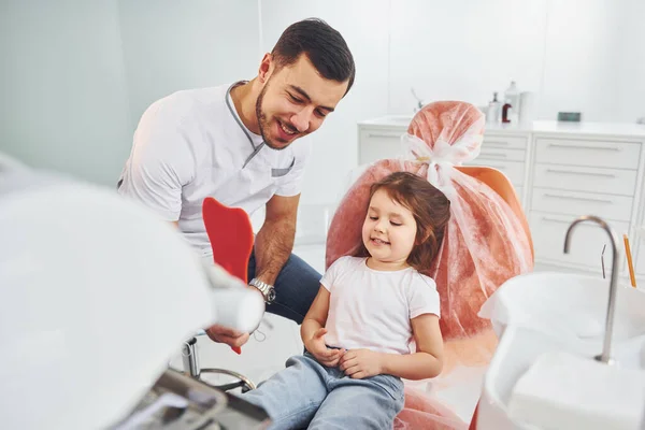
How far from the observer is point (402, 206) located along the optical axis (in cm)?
113

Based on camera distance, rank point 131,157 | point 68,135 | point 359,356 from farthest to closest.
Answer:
1. point 359,356
2. point 131,157
3. point 68,135

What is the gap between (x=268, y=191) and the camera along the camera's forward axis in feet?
3.87

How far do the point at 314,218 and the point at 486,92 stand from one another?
4.19 feet

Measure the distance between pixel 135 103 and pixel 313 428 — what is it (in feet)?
2.01

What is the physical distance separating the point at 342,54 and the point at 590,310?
0.59m

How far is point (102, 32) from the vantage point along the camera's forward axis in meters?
0.70

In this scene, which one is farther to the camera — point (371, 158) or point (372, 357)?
point (371, 158)

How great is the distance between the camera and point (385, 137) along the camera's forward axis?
9.20 feet

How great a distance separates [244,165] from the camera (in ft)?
3.48

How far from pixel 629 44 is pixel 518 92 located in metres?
0.59

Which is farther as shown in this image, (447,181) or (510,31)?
(510,31)

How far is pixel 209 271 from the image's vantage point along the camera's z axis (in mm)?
293

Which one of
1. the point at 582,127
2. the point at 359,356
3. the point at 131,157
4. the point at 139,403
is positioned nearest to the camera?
the point at 139,403

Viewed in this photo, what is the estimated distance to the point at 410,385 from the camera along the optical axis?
1.20m

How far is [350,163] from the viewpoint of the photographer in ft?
9.84

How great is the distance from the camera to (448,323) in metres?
1.17

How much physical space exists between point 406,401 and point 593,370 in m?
0.70

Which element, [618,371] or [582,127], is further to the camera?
[582,127]

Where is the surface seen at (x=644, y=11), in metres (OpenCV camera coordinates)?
(1.65, -1.04, 2.57)

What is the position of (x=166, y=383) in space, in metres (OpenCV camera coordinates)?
(-0.09, 0.10, 0.29)

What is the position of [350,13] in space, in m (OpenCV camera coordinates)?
(0.15, -1.04, 2.59)

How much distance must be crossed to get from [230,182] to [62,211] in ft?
2.81
